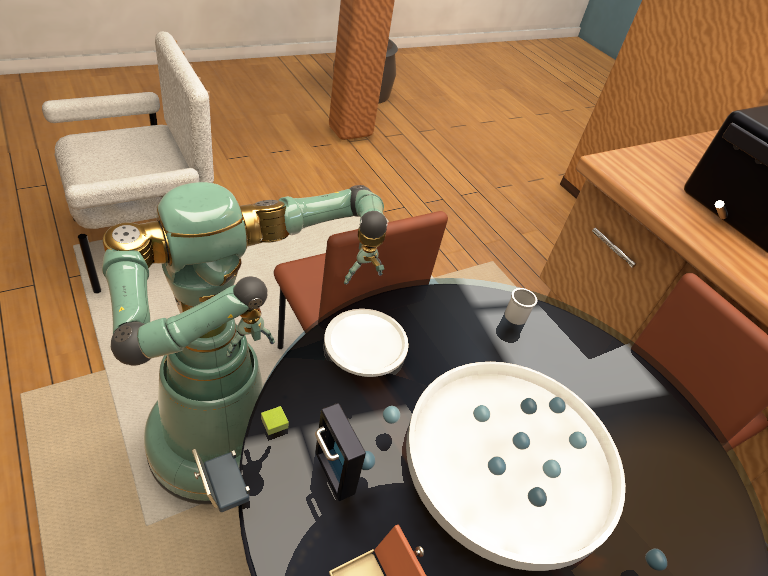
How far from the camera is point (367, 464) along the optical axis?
1288mm

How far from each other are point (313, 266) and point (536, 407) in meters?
1.07

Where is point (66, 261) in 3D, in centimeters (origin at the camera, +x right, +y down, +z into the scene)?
(-150.2, -12.5, 270.3)

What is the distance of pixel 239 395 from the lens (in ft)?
5.75

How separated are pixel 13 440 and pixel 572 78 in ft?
16.65

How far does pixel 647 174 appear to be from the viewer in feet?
7.48

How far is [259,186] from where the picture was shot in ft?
11.00

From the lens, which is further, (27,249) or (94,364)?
(27,249)

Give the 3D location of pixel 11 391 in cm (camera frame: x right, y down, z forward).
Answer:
(-142.8, 39.7, 219.0)

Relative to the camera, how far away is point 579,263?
261.2 centimetres

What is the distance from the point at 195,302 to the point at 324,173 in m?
2.20

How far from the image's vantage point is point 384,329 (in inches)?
65.99

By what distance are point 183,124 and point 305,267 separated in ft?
2.75

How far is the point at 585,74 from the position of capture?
5371mm

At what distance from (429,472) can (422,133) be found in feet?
10.31

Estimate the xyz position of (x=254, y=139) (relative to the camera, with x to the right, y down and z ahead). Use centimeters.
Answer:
(-83.8, -96.1, 369.9)

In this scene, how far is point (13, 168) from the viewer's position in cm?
312.1

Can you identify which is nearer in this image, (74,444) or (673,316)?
(673,316)

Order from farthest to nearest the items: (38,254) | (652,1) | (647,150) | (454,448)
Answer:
(652,1)
(38,254)
(647,150)
(454,448)

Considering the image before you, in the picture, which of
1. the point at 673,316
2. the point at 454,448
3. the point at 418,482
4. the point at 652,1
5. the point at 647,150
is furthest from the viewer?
the point at 652,1

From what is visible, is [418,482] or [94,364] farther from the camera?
[94,364]

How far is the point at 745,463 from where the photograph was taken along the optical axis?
2.13m

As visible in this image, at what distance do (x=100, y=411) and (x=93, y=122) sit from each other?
2162 millimetres
